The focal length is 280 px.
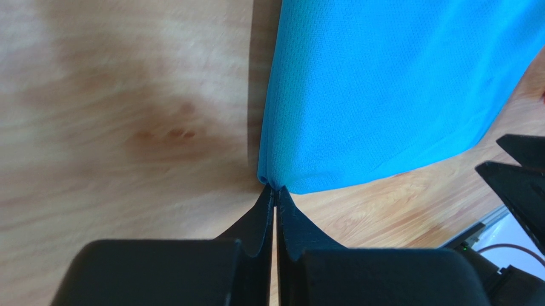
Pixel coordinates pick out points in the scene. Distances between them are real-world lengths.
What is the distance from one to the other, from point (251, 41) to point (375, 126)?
10.2 cm

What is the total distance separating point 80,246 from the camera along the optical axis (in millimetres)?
109

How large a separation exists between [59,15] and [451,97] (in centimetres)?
23.6

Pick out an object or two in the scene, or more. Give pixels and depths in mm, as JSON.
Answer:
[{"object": "blue cloth", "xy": [384, 89], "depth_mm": 160}]

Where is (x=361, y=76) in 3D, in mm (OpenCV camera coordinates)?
(45, -41, 144)

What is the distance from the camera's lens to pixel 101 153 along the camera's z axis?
96 millimetres

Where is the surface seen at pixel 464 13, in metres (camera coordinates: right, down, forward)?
(0.116, -0.087, 0.168)

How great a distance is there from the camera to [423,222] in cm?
33.3

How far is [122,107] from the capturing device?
3.63 inches

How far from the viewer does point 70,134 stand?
88 mm

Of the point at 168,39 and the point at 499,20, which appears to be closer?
the point at 168,39

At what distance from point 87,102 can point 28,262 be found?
66 millimetres

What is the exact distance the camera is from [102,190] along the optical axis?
10.2 centimetres

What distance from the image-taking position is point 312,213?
18.8 centimetres

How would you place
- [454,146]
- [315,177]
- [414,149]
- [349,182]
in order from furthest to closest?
[454,146] → [414,149] → [349,182] → [315,177]

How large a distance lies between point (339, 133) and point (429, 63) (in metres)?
0.077

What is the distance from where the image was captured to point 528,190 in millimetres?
208

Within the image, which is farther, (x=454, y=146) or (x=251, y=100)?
(x=454, y=146)
